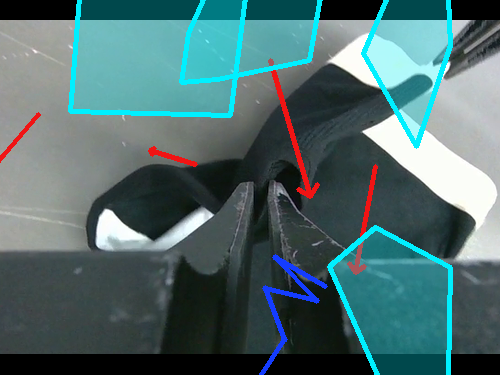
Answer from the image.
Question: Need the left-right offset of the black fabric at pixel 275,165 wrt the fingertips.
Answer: 0.6 cm right.

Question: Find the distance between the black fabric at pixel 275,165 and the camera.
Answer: 14.3 cm.

